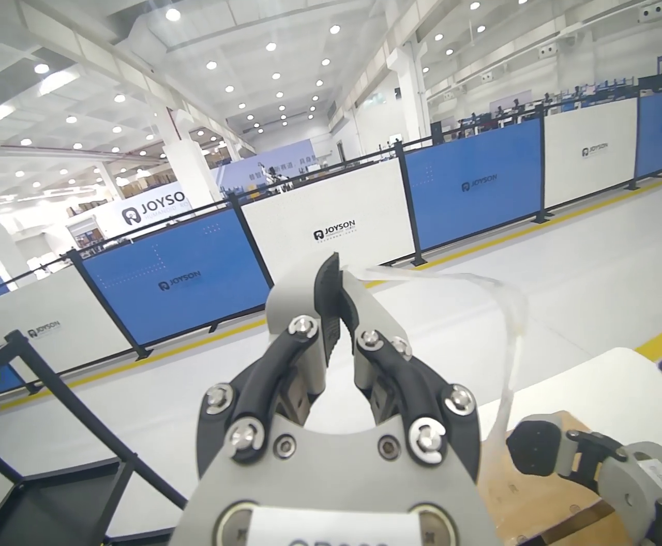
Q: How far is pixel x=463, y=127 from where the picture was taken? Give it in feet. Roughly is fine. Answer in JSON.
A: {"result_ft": 7}
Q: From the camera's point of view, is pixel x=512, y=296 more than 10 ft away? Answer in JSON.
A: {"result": false}
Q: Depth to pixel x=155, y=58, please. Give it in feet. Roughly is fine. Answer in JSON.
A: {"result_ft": 11}
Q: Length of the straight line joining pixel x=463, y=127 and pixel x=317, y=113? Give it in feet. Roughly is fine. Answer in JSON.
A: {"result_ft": 15}
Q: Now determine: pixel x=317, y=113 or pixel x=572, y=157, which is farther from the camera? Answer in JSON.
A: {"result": "pixel x=317, y=113"}
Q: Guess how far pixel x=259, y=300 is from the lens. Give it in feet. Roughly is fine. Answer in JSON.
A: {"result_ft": 8}
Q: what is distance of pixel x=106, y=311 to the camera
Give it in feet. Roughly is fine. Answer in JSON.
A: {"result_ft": 7}
